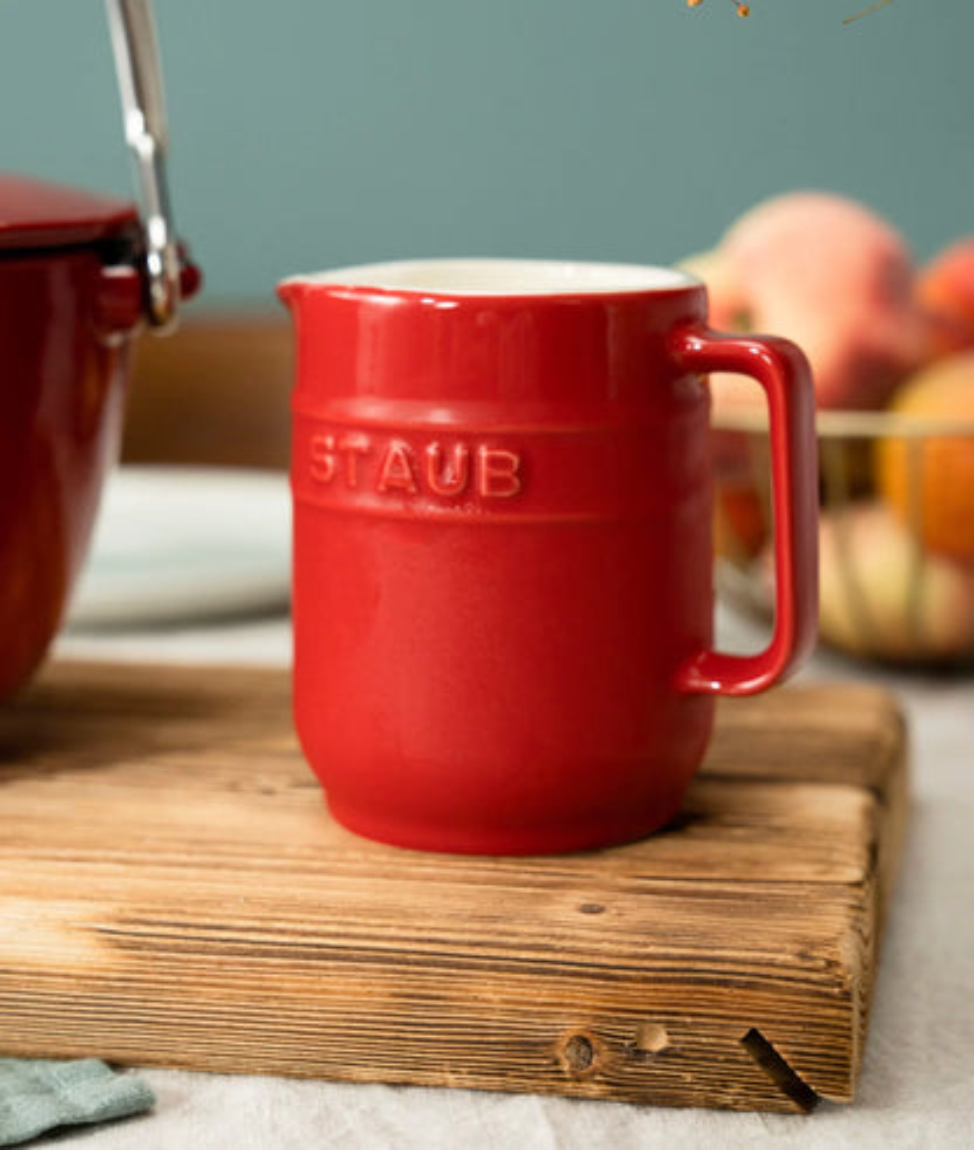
| the red ceramic pitcher at (520, 546) grasp width | 10 cm. |
| the pitcher handle overall length | 7 cm. |
| width (the peach at (820, 293)) | 7 cm. |
| more distant of the peach at (820, 293) / the red ceramic pitcher at (520, 546) | The peach. |
| dist the red ceramic pitcher at (520, 546) to the pitcher handle at (787, 507) | 5 cm. |
